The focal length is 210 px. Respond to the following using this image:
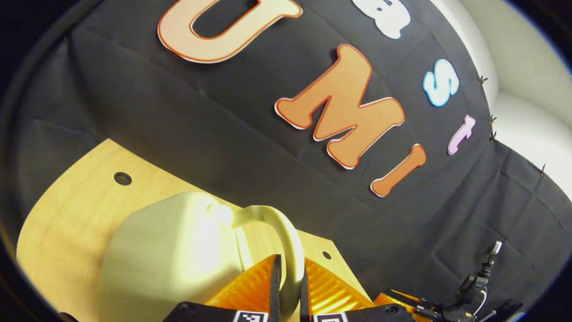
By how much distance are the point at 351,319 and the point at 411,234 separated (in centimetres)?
119.4

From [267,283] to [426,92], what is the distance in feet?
2.726

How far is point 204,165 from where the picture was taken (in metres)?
0.645

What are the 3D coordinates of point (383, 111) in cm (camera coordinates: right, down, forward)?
(33.3, -19.7, 61.7)

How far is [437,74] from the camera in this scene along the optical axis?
21.68 inches

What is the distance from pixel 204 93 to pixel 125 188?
0.393 meters

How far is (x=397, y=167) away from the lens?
78.1cm

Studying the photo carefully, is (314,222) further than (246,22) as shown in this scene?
Yes

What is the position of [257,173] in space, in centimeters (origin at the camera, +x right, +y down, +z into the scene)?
(-9.9, 4.8, 69.6)

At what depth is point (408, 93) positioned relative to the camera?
58.9cm

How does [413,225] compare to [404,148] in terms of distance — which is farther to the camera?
[413,225]

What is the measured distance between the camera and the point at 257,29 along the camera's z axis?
41.5 cm

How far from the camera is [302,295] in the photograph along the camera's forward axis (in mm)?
82

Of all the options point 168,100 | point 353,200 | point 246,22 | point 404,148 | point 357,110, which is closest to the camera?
point 246,22

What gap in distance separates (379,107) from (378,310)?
0.677 meters

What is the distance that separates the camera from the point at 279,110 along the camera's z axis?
0.569m

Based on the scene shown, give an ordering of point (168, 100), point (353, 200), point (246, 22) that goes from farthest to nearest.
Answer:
point (353, 200), point (168, 100), point (246, 22)

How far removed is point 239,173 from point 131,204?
0.380 metres

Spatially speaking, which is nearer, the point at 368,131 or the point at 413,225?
the point at 368,131

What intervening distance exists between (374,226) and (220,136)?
0.989 meters

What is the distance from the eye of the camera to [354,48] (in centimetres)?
48.0

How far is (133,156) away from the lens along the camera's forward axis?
57.6cm

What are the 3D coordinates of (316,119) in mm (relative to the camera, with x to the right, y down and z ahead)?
(94, -147, 605)
